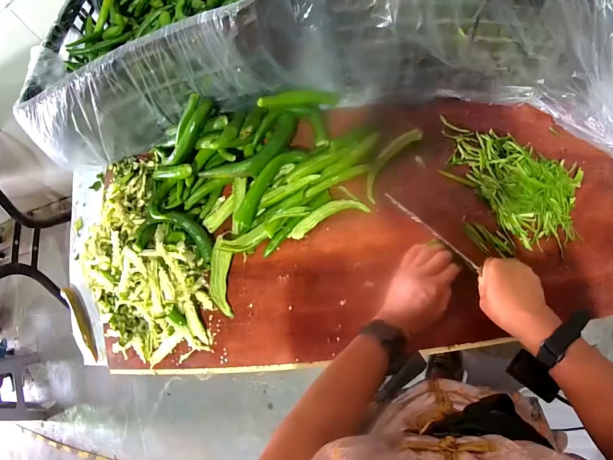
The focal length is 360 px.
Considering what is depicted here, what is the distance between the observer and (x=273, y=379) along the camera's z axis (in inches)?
47.76

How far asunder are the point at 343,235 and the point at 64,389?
5.270ft

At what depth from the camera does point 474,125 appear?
1.702 ft

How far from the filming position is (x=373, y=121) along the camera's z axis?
548mm

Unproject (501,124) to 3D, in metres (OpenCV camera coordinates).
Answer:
(0.308, -0.182, 0.512)

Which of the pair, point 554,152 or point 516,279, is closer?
point 516,279

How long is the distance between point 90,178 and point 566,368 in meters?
0.851

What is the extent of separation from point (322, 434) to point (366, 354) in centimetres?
10.4

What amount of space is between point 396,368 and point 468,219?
9.43 inches

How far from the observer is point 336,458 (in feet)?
0.780

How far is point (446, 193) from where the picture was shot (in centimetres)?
50.6

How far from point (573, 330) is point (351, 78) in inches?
17.62

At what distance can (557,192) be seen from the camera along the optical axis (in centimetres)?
45.2

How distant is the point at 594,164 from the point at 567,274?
0.216 m

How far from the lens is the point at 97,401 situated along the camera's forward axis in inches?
51.43

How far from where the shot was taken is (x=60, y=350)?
49.73 inches

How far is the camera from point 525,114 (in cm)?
51.0

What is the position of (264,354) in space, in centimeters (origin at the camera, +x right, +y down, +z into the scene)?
(-6.8, 18.2, 51.4)

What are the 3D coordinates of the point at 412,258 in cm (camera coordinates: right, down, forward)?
(14.1, 3.8, 46.5)
